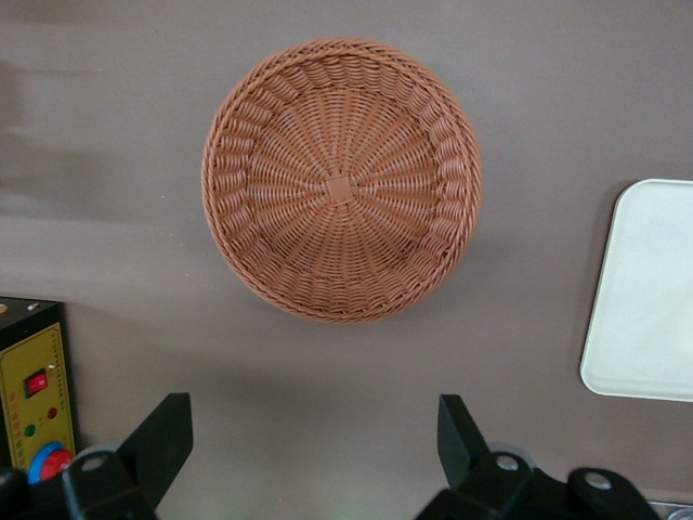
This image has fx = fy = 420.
Operator: Depth reading at the basket at (x=341, y=179)?
Robot: Approximately 18.8 inches.
Operator: What is the distance between the camera and pixel (x=184, y=365)?
Robot: Approximately 22.3 inches.
Operator: Estimate the distance between the camera and pixel (x=374, y=300).
Robot: Approximately 18.9 inches.
